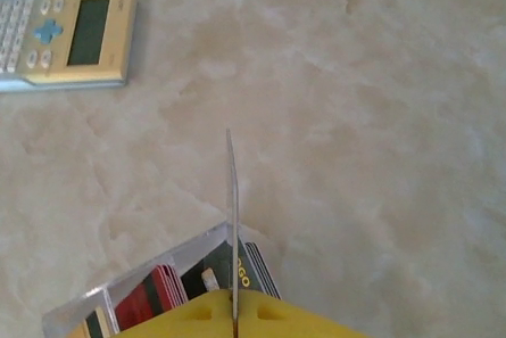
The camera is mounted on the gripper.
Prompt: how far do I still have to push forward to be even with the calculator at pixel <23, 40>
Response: 24.4cm.

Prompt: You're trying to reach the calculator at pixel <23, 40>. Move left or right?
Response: Left.

